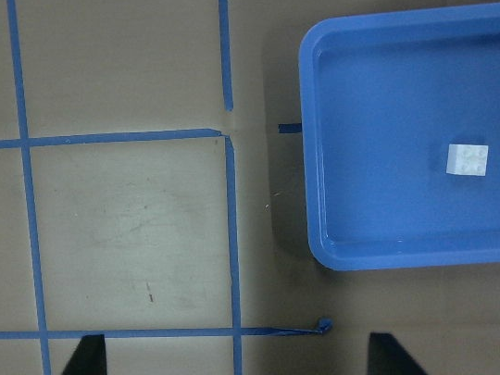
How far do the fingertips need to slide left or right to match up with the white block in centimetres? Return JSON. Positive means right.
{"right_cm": 26.3}

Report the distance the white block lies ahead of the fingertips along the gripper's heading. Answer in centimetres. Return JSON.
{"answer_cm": 30.4}

